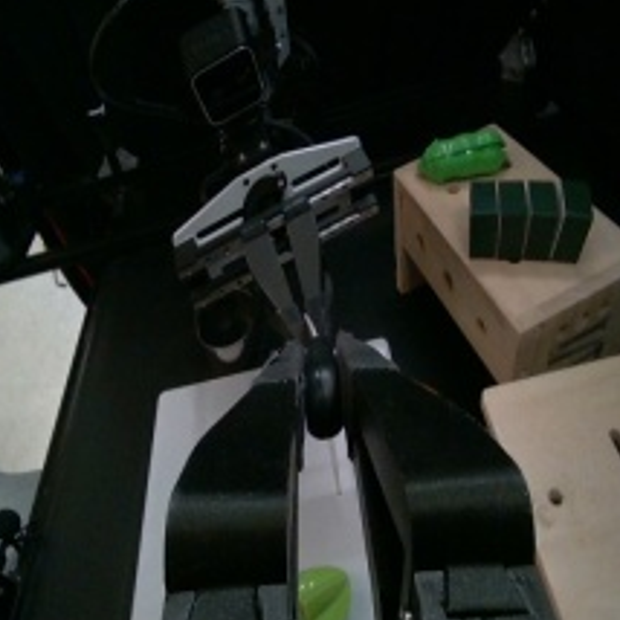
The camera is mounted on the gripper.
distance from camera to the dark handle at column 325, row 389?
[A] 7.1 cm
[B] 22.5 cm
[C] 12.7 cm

[C]

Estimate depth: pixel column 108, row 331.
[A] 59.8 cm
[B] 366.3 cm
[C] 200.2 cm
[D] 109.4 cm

[A]

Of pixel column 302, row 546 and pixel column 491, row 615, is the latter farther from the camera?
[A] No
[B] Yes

[A]

